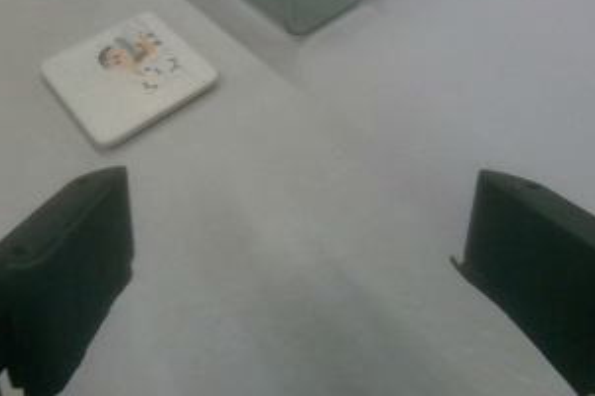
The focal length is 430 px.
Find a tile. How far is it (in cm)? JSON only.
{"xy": [129, 75], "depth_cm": 18.1}
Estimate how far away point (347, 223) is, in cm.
15.1
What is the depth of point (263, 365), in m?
0.126
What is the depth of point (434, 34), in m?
0.203
